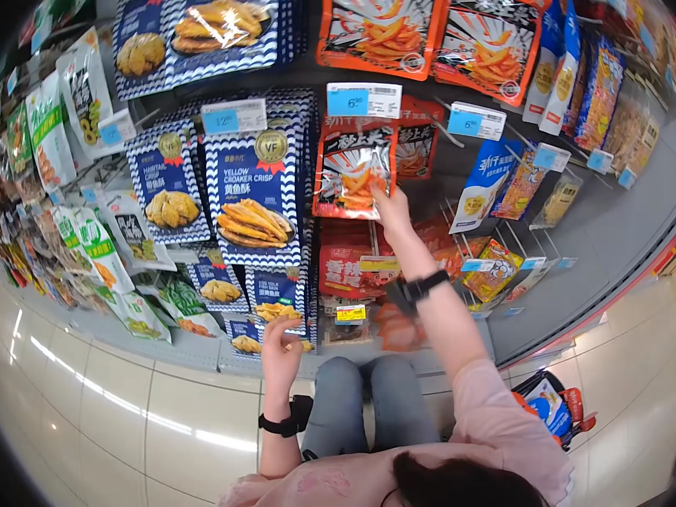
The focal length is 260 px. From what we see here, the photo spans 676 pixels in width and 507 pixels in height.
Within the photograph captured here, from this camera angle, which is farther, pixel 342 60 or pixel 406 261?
pixel 406 261

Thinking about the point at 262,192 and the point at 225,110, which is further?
the point at 262,192

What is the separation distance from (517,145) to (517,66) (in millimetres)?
227

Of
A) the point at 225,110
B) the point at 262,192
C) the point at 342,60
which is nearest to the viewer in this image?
the point at 225,110

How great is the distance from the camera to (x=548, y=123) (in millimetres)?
246

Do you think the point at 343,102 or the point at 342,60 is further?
the point at 342,60

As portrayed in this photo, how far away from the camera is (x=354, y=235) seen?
630 mm

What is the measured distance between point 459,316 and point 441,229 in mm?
436

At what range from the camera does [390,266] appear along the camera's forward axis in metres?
0.508

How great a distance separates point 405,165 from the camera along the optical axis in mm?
617

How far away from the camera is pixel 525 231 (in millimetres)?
945

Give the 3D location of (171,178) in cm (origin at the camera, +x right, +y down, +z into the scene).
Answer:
(-30.5, -13.3, 38.9)

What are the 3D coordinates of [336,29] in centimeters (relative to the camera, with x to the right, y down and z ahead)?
(-0.7, -28.5, 24.0)

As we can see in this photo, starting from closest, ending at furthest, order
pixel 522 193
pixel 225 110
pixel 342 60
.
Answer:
pixel 225 110 → pixel 342 60 → pixel 522 193

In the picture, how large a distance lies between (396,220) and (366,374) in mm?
561

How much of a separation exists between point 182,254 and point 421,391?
66.8cm

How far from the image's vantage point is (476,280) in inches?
30.18

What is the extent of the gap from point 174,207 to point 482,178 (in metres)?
0.595

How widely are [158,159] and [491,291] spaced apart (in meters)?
0.968

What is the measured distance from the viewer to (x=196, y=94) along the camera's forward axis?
1.644ft

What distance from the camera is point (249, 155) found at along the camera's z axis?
0.344m

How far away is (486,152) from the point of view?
39.2 cm

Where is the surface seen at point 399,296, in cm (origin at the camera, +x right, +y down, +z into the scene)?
(10.0, 7.1, 41.5)
